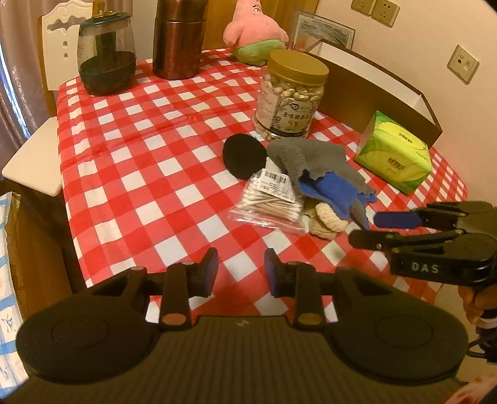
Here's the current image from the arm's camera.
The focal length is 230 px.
Taking image rows numbered from the top, is the row of the brown canister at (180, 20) minus the row of the plastic-wrapped pack at (270, 204) negative or positive?
Negative.
Which of the brown canister or the plastic-wrapped pack at (270, 204) would come nearer the other if slid leftward in the camera's view?
The plastic-wrapped pack.
If this photo were flipped vertically, top to bottom, would the green tissue pack at (389, 150) be on the right or left side of the plastic-wrapped pack at (270, 204)?
Right.
If the green tissue pack at (389, 150) tows the brown canister behind it, which way is the pair heading in the image, left or right?
Right.
